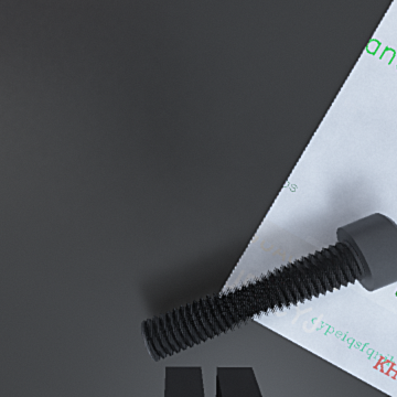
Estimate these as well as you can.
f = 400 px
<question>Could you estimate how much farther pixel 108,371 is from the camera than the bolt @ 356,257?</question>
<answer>0.030 m</answer>
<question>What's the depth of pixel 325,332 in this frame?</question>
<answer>0.203 m</answer>
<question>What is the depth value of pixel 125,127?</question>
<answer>0.192 m</answer>
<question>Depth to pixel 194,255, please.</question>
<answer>0.199 m</answer>
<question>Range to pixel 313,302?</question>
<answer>0.201 m</answer>
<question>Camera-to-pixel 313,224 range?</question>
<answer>0.197 m</answer>
